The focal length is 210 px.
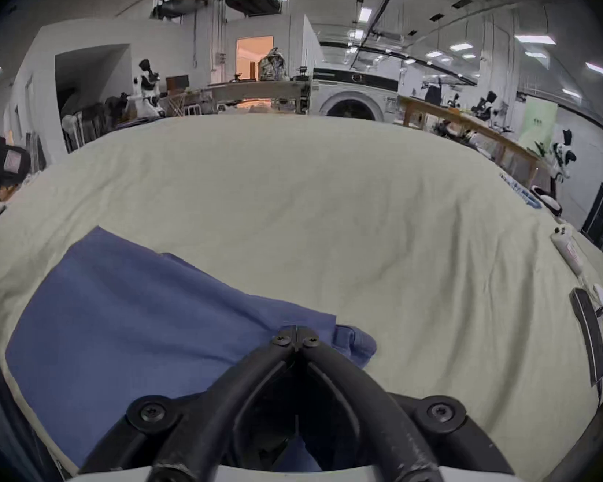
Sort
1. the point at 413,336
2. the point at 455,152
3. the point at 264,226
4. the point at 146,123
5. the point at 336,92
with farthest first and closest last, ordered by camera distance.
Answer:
the point at 336,92 → the point at 146,123 → the point at 455,152 → the point at 264,226 → the point at 413,336

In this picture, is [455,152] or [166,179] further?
[455,152]

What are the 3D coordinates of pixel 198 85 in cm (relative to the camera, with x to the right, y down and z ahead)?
(-290.7, -442.9, 432.7)

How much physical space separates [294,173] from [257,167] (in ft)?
0.202

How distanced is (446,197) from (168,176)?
0.453m

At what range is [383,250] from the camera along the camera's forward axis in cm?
18.6

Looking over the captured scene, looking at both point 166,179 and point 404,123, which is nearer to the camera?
point 166,179

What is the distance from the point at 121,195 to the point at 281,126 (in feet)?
1.543

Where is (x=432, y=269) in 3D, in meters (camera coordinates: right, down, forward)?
(0.122, 0.027, 0.169)

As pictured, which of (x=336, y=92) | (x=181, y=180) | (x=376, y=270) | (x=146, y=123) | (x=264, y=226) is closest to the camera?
(x=376, y=270)

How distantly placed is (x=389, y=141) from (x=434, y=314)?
0.525m

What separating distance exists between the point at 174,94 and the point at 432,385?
592.0 cm

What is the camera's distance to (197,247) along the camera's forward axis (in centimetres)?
17.7

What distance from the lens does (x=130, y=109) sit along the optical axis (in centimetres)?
292.6

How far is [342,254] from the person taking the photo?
180 mm

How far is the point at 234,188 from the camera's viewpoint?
257mm

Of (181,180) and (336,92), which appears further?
(336,92)

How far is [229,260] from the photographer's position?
0.553ft

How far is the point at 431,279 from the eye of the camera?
0.527 feet

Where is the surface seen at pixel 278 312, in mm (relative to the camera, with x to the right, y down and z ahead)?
(-20, 63, 178)

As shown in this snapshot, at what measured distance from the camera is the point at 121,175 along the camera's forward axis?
28.9cm

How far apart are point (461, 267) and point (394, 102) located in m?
1.426

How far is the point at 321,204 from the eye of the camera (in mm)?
238
